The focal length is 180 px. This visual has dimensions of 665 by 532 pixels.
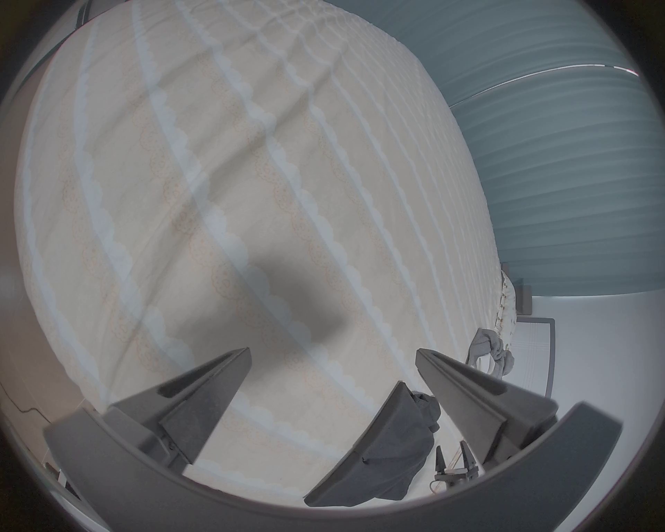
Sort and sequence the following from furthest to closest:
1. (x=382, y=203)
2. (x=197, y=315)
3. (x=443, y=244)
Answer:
(x=443, y=244), (x=382, y=203), (x=197, y=315)

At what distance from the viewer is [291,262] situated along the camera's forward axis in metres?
0.15

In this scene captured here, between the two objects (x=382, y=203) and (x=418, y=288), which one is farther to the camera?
(x=418, y=288)

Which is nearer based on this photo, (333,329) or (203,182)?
(203,182)

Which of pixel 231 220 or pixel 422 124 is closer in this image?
pixel 231 220

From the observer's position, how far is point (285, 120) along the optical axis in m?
0.14

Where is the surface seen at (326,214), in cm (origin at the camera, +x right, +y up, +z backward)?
(-0.6, 4.9, -16.9)

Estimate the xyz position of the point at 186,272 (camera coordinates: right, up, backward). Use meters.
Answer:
(-0.098, -0.004, -0.101)

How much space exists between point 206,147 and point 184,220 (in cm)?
6.2

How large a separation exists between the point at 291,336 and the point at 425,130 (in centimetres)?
52.4

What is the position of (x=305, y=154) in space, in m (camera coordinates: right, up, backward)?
(-0.026, 0.109, -0.157)

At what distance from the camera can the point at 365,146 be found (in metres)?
0.21

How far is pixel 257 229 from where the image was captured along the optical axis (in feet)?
0.43

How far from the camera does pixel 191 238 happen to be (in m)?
0.10

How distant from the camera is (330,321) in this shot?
166 mm

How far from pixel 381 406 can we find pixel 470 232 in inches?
21.57

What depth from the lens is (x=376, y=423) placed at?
0.626 feet

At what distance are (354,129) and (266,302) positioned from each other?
23.1 cm

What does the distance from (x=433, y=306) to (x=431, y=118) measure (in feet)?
1.80

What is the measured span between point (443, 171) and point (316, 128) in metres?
0.37

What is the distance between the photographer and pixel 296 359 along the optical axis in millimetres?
144

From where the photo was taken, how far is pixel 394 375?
22.2cm

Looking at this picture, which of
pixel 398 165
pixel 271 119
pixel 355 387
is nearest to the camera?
pixel 271 119
